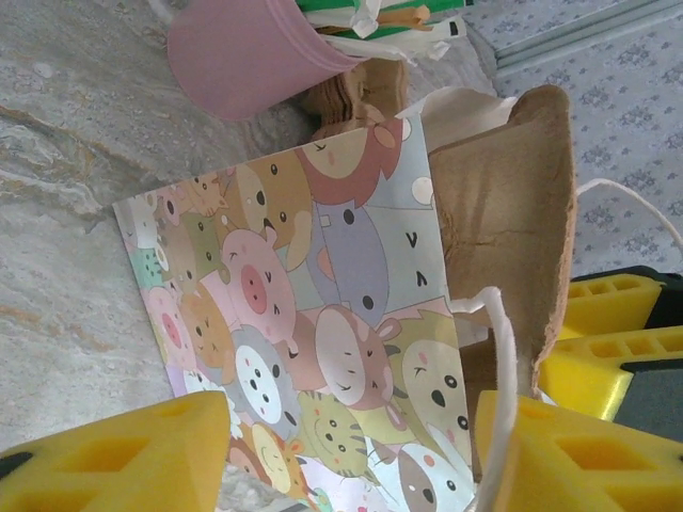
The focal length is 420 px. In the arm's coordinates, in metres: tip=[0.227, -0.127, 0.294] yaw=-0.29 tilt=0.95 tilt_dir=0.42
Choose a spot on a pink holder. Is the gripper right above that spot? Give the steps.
Pink holder: pixel (245, 53)
Going straight down, the gripper lands at: (55, 339)
Error right in the image ≈ 0.083 m
Error up in the image ≈ 0.205 m
Image right, in the arm's axes = (cos(yaw), sin(yaw)) = (cos(-0.29), sin(-0.29)) = (0.958, -0.286)
Image up, in the arm's axes = (-sin(yaw), cos(yaw)) = (0.286, 0.958)
Move = error right · image right + error up · image up = 0.083 · (0.958, -0.286) + 0.205 · (0.286, 0.958) = (0.138, 0.173) m
Target = tip + move = (0.227, -0.127) + (0.138, 0.173) = (0.365, 0.046) m
Distance to move = √(0.138² + 0.173²) = 0.221 m
Lined up (within 0.02 m)? 0.221 ≥ 0.02, so no
